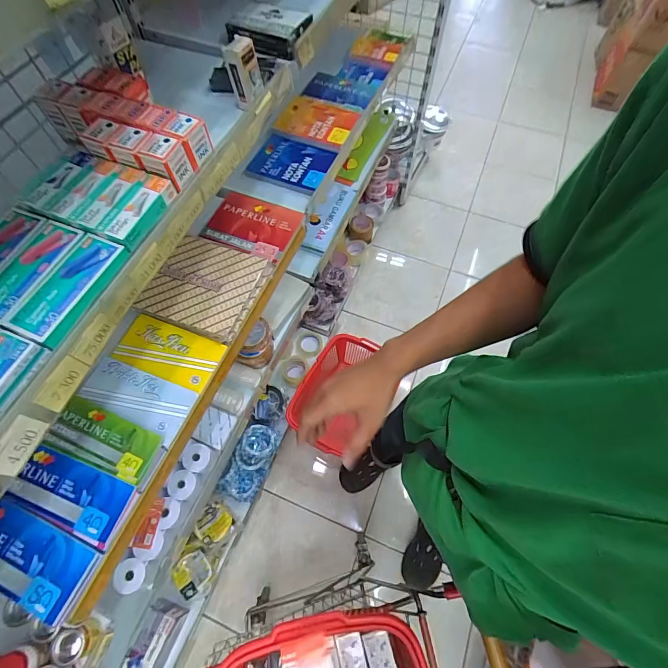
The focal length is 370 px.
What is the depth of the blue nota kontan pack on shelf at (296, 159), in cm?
97.6
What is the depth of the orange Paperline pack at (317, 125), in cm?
103.6
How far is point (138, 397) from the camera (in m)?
0.673
